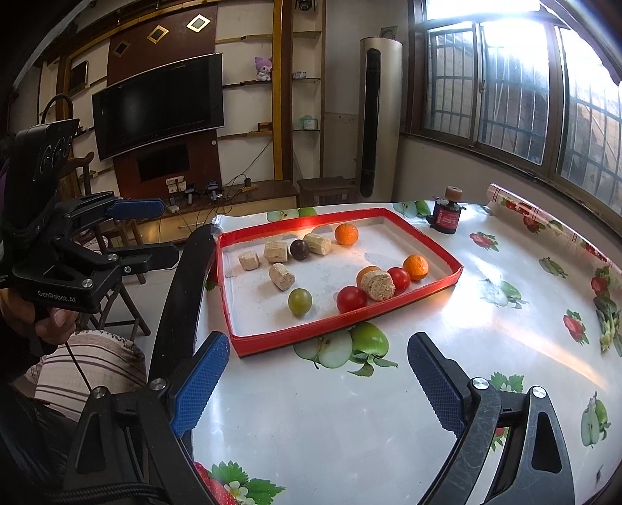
The camera is separated from the low cabinet at pixel (237, 202) by 1.704 metres.
The surface at (335, 169) is at a depth of 2.163 metres.
When the surface at (460, 324) and the surface at (457, 252) are compared by distance to the camera, the closer is the surface at (460, 324).
The surface at (351, 446) is at a depth of 0.143 metres.
